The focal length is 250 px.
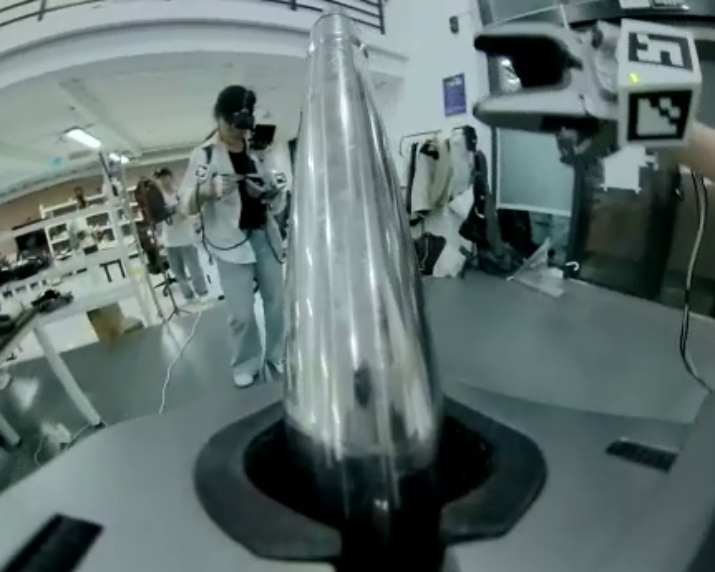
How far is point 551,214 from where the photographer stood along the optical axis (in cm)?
247.3

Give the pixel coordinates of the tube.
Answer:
[350, 279]

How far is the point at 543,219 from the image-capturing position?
268.4cm

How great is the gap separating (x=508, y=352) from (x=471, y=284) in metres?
1.077

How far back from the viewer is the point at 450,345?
166.1cm

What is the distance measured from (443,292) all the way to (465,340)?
0.768 meters

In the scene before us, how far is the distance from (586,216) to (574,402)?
2.015 meters

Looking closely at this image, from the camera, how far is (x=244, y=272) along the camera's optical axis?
3.992 feet

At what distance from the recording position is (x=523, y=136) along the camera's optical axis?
221.4 cm

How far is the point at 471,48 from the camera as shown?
6.194 ft

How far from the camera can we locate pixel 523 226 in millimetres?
2984

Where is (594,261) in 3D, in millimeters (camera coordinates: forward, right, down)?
(2057, 2511, -193)

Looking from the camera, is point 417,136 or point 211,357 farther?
point 417,136

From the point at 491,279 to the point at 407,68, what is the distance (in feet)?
9.699

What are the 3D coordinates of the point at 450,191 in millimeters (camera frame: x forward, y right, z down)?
(2439, 988, -990)

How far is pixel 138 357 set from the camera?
1653 mm

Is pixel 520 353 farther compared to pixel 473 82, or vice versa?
pixel 473 82
